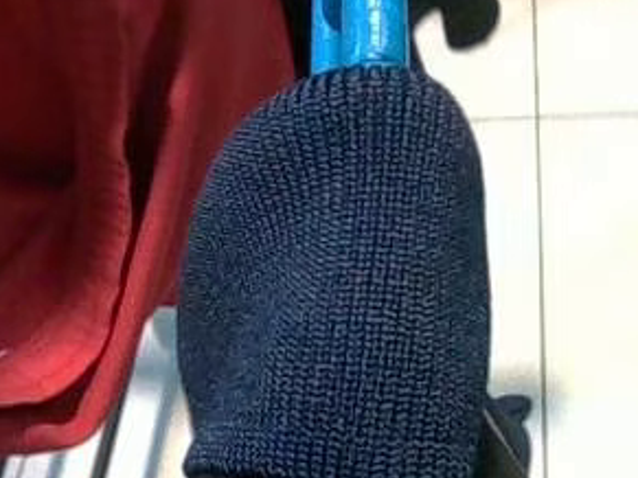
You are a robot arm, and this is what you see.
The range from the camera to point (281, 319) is eight centimetres.
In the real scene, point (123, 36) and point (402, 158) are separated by twenty-two centimetres, point to point.
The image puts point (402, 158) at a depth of eight centimetres.
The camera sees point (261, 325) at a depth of eight centimetres.
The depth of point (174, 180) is thirty-four centimetres.
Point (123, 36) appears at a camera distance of twenty-nine centimetres.
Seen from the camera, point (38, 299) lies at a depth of thirty-five centimetres.
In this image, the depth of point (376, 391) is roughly seven centimetres.
